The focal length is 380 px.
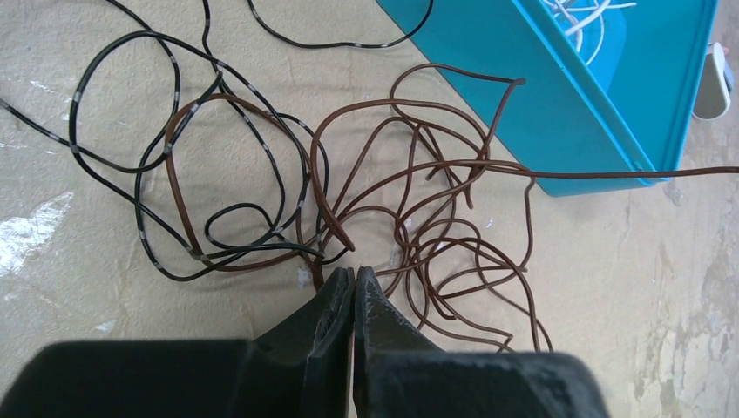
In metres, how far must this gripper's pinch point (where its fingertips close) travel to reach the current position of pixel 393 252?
0.03

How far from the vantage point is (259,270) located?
5.47 inches

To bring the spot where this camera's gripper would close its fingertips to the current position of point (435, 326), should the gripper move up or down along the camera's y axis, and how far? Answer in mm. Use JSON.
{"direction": "down", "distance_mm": 29}

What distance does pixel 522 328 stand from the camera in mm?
211

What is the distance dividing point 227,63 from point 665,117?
240 millimetres

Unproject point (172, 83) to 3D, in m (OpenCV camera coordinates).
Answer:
(-0.070, -0.045, 0.128)

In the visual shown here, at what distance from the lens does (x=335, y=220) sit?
5.76 inches

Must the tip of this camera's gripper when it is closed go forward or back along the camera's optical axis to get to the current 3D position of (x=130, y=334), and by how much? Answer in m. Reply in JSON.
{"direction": "back", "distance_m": 0.032}

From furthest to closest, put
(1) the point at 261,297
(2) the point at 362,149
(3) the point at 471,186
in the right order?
(3) the point at 471,186, (2) the point at 362,149, (1) the point at 261,297

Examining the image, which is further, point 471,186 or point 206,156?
point 471,186

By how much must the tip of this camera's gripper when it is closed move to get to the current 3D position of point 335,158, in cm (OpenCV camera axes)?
(-0.9, -4.8, 1.0)

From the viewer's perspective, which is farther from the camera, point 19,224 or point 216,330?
point 216,330

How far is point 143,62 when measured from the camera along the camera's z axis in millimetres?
124

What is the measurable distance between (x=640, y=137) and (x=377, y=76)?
0.555ft

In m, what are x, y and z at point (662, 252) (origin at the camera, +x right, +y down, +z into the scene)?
(0.239, 0.034, 0.308)

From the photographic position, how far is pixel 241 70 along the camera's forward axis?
0.14 metres

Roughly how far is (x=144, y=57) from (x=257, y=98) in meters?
0.04

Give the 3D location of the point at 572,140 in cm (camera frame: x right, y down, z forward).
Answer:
(9.9, -3.6, 18.7)

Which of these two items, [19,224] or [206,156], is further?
[206,156]

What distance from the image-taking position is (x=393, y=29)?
0.18 meters

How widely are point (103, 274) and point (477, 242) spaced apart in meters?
0.16

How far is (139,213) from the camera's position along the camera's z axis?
12.0 cm

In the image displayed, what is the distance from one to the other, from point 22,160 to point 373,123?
121 millimetres

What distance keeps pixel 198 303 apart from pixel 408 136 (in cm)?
11.4

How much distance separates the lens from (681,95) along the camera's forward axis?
220 millimetres

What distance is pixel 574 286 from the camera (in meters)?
0.24

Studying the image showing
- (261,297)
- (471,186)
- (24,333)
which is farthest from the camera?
(471,186)
